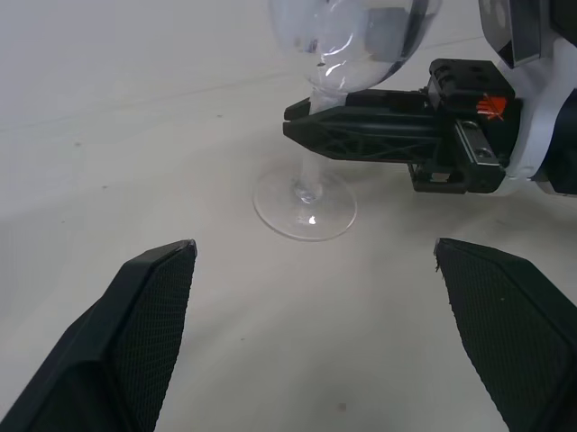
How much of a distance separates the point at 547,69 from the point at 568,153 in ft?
0.127

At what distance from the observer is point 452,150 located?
162mm

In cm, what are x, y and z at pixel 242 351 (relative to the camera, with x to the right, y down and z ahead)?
(-2.1, 6.2, 16.3)

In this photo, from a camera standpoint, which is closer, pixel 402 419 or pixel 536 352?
pixel 536 352

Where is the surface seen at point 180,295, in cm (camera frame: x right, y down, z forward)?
(-2.7, 2.0, 8.9)

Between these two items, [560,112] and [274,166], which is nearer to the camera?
[560,112]

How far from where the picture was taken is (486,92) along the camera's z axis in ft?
0.503

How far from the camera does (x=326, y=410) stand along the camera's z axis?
151mm

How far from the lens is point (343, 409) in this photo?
0.152 meters

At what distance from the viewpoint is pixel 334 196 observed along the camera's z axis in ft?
0.790

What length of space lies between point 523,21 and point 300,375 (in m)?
0.169

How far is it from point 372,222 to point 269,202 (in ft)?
0.223

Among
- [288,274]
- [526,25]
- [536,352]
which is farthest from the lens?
[288,274]

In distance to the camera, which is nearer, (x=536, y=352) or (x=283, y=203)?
(x=536, y=352)

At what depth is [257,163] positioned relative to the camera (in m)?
0.255

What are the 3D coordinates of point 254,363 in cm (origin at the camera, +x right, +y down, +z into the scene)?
(-1.5, 6.6, 16.0)

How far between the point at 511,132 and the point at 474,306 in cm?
10.9

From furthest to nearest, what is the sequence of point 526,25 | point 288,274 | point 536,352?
point 288,274
point 526,25
point 536,352

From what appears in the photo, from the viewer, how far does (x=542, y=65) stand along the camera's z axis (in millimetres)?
142

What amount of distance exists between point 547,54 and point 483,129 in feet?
0.115

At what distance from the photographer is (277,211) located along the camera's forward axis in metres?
0.227

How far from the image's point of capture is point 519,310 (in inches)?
2.69

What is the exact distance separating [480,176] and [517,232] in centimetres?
11.3
